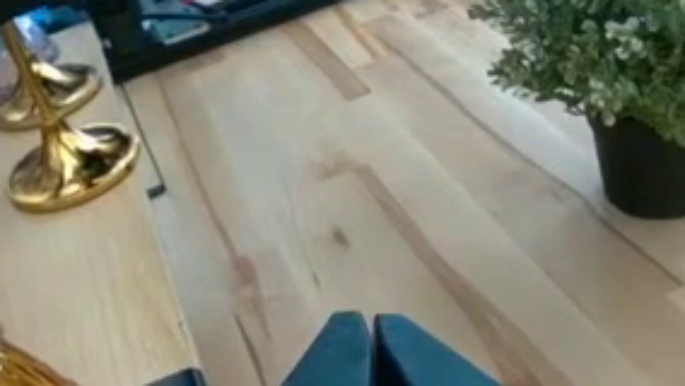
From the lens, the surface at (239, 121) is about 0.689 meters away.
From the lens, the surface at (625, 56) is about 0.371 meters away.
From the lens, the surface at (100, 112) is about 0.417 meters away.
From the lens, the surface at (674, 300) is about 0.427 meters away.
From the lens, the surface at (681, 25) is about 0.355 meters away.
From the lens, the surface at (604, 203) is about 0.502 meters away.
